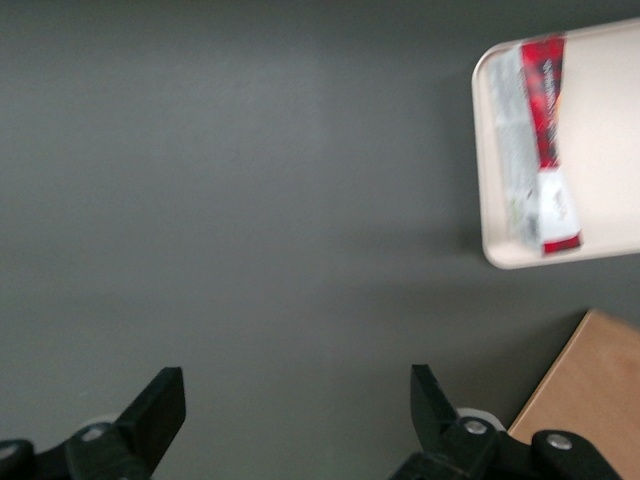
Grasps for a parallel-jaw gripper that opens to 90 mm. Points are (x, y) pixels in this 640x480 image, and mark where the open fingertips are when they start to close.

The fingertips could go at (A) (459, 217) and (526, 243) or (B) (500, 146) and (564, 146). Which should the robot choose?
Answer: B

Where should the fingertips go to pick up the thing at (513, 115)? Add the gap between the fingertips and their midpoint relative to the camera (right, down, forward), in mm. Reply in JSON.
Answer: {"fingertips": [[498, 135], [568, 163]], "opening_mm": 87, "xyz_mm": [238, -108, 437]}

